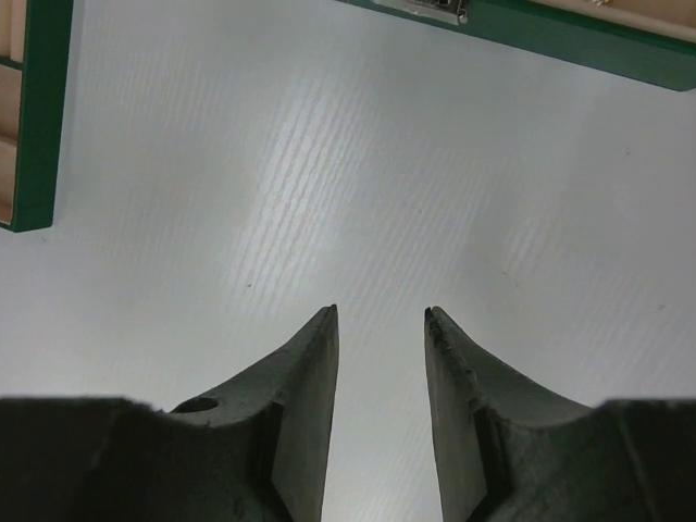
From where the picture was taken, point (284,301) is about 26.4 cm away.
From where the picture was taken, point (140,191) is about 27.3 cm away.
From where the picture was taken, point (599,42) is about 16.0 cm away.
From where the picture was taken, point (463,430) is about 7.4 cm away.
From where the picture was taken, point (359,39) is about 22.3 cm away.
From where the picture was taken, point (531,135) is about 21.1 cm away.
